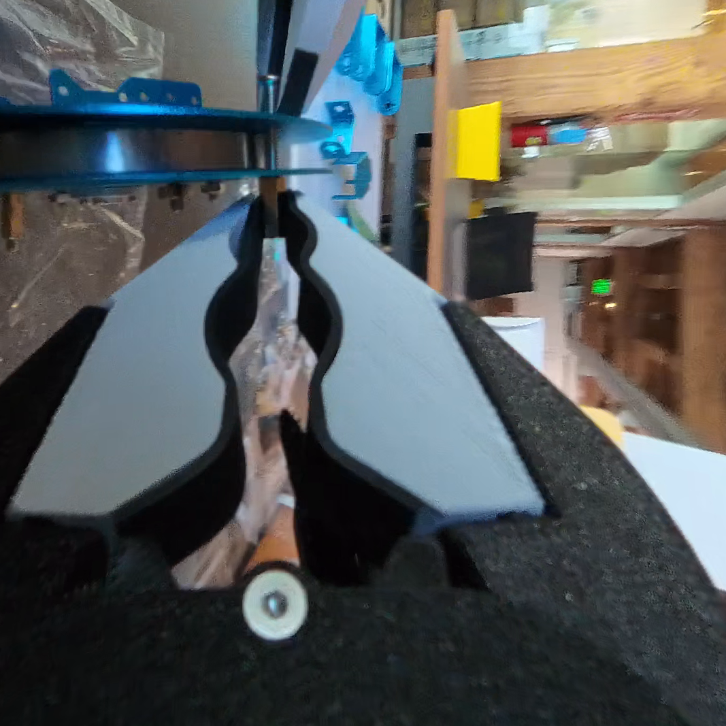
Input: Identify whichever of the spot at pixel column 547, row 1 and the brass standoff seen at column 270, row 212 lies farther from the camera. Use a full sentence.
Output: Out of the spot at pixel column 547, row 1 and the brass standoff seen at column 270, row 212, the one further from the camera is the spot at pixel column 547, row 1.
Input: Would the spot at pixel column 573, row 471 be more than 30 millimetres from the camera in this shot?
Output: yes
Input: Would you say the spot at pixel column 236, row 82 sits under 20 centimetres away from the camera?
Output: no
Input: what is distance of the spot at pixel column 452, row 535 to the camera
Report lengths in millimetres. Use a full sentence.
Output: Measured from the camera, the spot at pixel column 452, row 535 is 69 millimetres away.
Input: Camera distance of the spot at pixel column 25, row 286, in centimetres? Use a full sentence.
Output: The spot at pixel column 25, row 286 lies at roughly 18.1 centimetres from the camera.
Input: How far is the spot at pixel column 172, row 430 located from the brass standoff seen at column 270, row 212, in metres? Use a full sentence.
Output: The spot at pixel column 172, row 430 and the brass standoff seen at column 270, row 212 are 0.070 metres apart.
